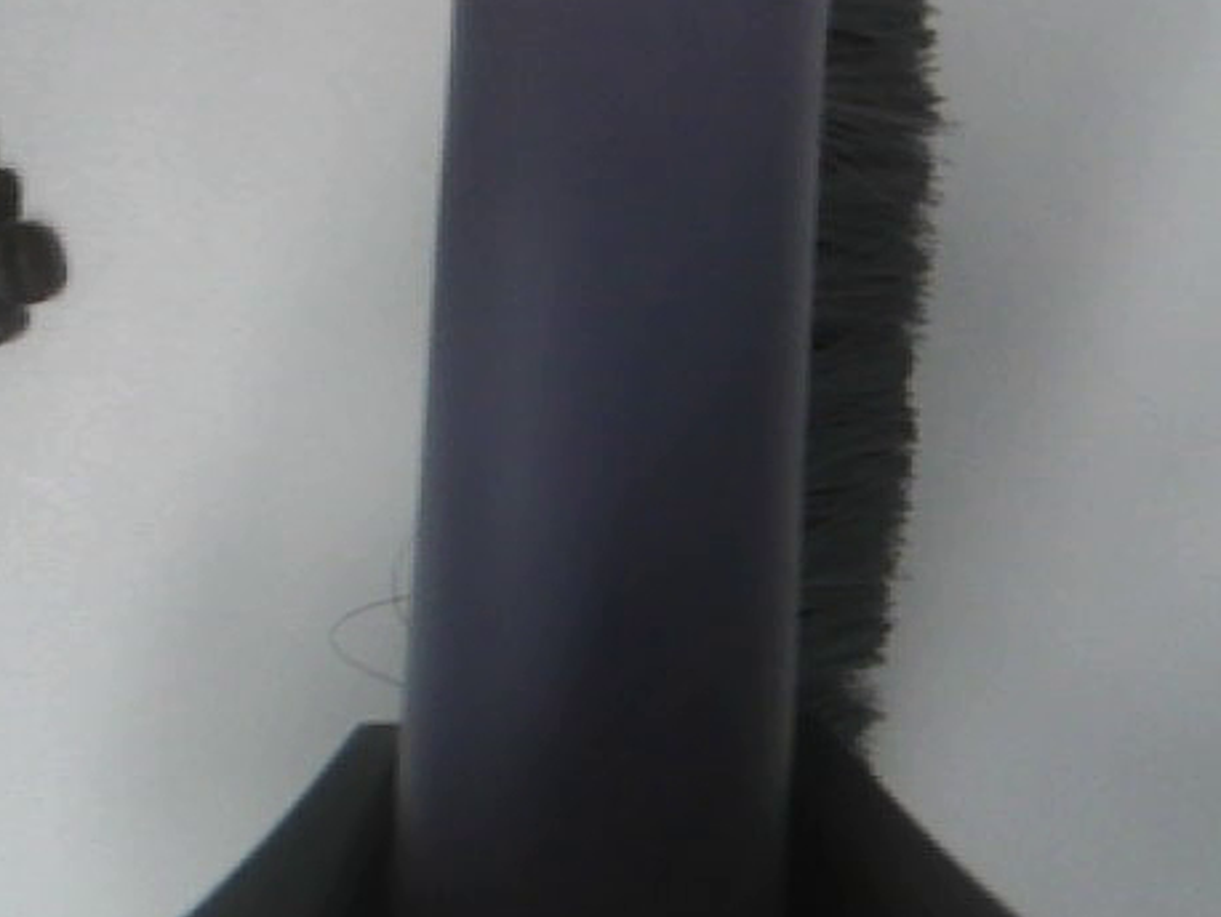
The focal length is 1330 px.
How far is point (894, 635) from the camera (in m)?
0.18
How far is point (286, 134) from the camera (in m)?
0.17
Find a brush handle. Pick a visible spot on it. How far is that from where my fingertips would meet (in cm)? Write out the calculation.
Where the fingertips would meet: pixel (584, 820), depth ~ 12.0 cm
Brush handle: pixel (595, 747), depth ~ 8.6 cm
Forward = object depth - fingertip depth = 8.6 - 12.0 = -3.4 cm
Right of the fingertips ~ 0.1 cm
Down from the fingertips ~ -1.4 cm
Total distance = sqrt(forward**2 + right**2 + down**2) = sqrt((-3.4)**2 + 0.1**2 + (-1.4)**2) = 3.7 cm
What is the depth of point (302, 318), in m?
0.17
